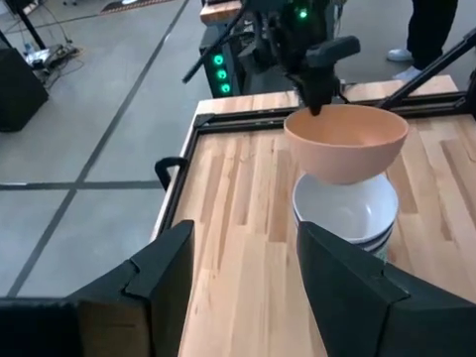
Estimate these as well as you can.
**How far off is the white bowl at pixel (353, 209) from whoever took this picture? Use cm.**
approx. 54.4cm

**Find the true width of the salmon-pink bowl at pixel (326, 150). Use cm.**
approx. 12.8cm

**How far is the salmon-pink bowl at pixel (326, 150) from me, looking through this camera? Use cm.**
approx. 36.4cm

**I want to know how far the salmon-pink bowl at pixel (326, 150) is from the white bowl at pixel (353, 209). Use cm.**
approx. 22.4cm

